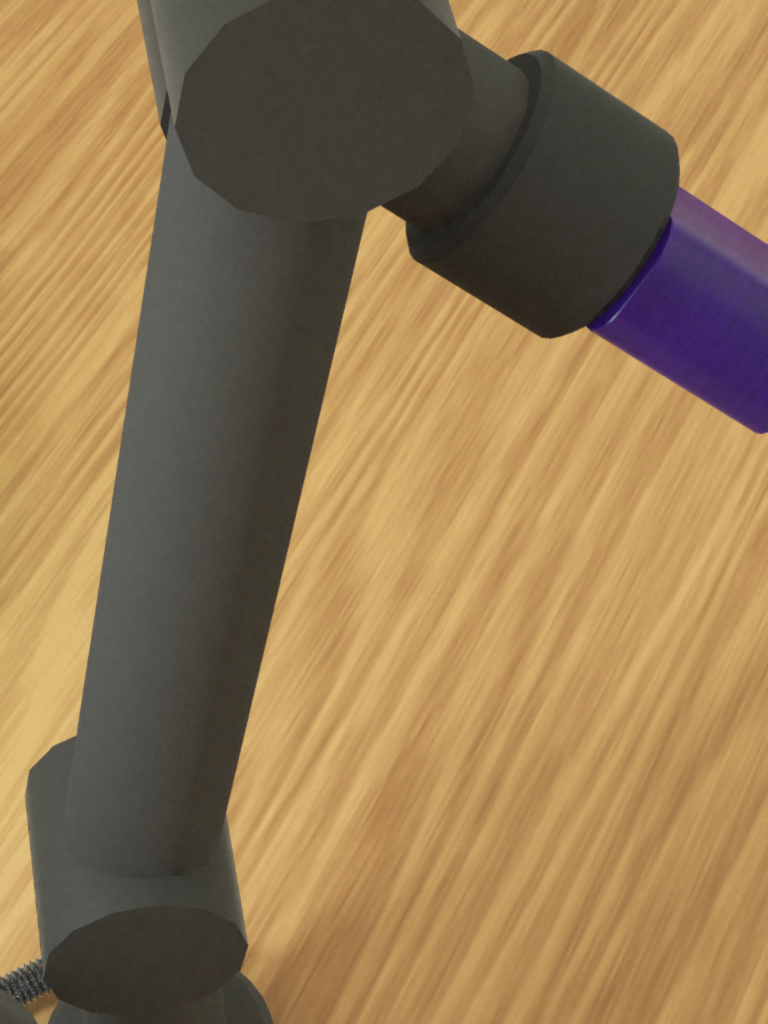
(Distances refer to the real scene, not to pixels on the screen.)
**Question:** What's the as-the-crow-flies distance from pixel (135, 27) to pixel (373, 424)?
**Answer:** ~34.5 cm

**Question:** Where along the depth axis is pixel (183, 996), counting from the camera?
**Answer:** ~84.4 cm

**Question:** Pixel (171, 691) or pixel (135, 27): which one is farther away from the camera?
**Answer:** Pixel (135, 27)

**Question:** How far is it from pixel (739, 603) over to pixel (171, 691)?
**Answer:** ~46.0 cm

